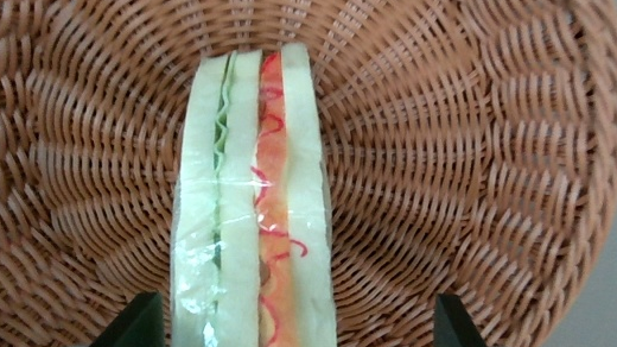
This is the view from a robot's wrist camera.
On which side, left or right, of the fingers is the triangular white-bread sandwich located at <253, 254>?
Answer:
Left
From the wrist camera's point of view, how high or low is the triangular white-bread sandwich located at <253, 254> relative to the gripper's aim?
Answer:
2.5 centimeters up
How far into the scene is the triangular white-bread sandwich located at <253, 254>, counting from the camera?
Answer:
14.0 centimeters
